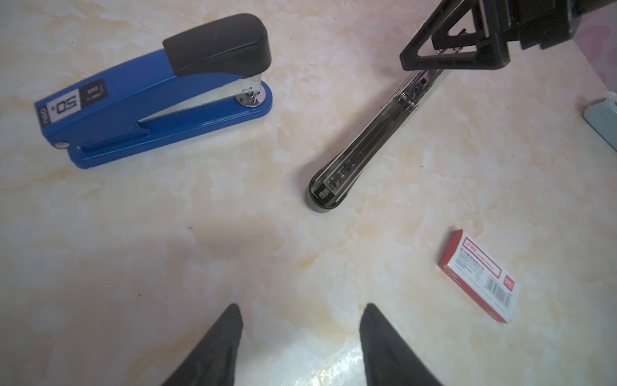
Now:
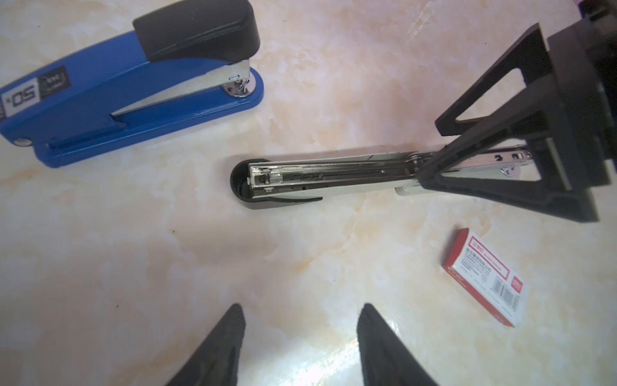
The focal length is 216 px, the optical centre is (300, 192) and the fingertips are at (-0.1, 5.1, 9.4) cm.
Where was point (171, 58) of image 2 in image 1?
[195, 73]
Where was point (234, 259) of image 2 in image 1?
[245, 255]
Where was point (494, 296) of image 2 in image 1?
[487, 293]
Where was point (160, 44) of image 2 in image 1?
[186, 61]
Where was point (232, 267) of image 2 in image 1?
[243, 262]
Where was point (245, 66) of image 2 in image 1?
[256, 80]
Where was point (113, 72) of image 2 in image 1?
[145, 85]
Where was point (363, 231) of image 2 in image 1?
[364, 230]
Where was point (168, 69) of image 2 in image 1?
[191, 82]
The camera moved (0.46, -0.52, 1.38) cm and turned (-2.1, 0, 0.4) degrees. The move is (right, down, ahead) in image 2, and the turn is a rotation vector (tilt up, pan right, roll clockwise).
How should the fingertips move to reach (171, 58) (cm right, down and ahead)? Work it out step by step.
In image 1: (195, 73)
Lens distortion: small
Corrected for the turn = (195, 73) rotated by (2.1, 0, -0.4) degrees = (192, 63)
Disparity in x = 192 − 171 = 21 px
Pixels from centre = 192 − 300 = -108 px
Depth = (focal length × move right − pixels from centre × move ahead) ÷ disparity = (216 × 0.46 − (-108) × 1.38) ÷ 21 = (99.36 − (-149.04)) ÷ 21 = 248.4 ÷ 21 = 11.8 cm
Right of the camera ≈ -7.0 cm
Down from the camera ≈ -6.9 cm
From the fingertips = (right, down, depth) − fingertips = (-7.0, -6.9, 11.8) − (-0.1, 5.1, 9.4) = (-6.9, -12.0, 2.4) cm
If I closed now, would that point be between the fingertips? no
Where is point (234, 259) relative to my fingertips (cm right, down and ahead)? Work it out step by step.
In image 1: (245, 255)
Lens distortion: small
Corrected for the turn = (245, 255) rotated by (2.1, 0, -0.4) degrees = (246, 247)
Disparity in x = 246 − 234 = 12 px
Pixels from centre = 246 − 300 = -54 px
Depth = (focal length × move right − pixels from centre × move ahead) ÷ disparity = (216 × 0.46 − (-54) × 1.38) ÷ 12 = (99.36 − (-74.52)) ÷ 12 = 173.88 ÷ 12 = 14.5 cm
Right of the camera ≈ -4.4 cm
Down from the camera ≈ 4.2 cm
From the fingertips = (right, down, depth) − fingertips = (-4.4, 4.2, 14.5) − (-0.1, 5.1, 9.4) = (-4.3, -0.9, 5.1) cm
If I closed now, would that point be between the fingertips? no
